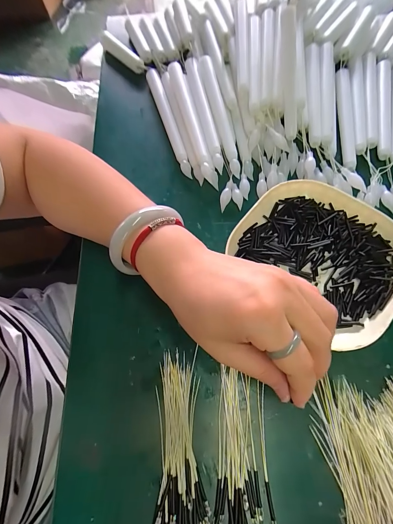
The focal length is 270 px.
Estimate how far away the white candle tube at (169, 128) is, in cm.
32.9
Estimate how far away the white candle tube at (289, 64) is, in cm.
29.7
